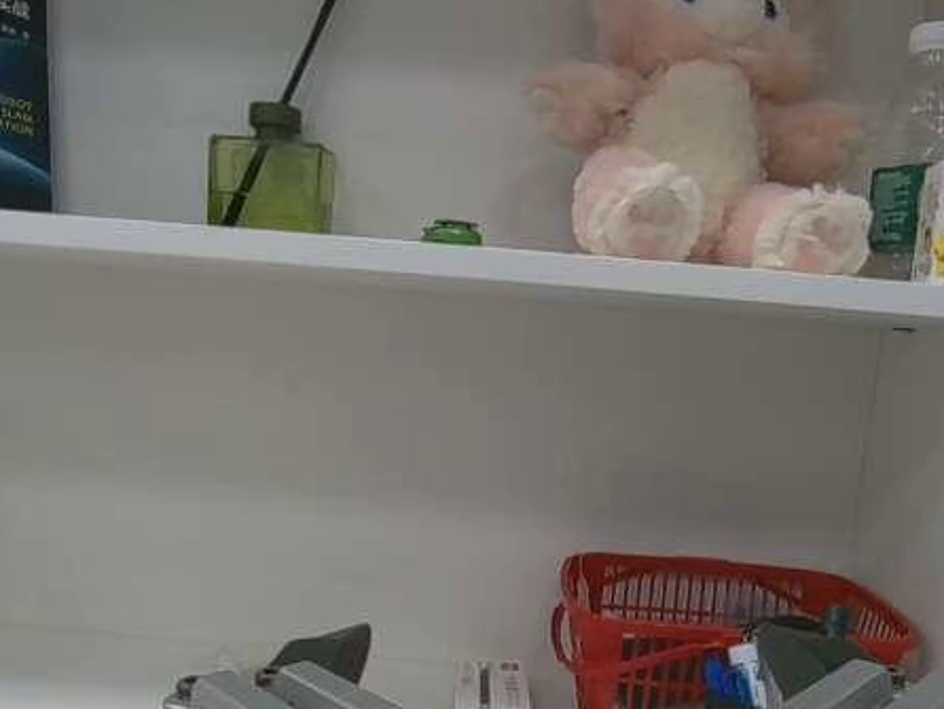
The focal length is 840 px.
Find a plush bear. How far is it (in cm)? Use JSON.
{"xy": [716, 157], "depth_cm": 55.7}
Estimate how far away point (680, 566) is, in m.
0.718
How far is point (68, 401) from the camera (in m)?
0.717
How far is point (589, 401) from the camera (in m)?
0.710
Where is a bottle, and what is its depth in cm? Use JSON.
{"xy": [288, 195], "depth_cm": 65.1}
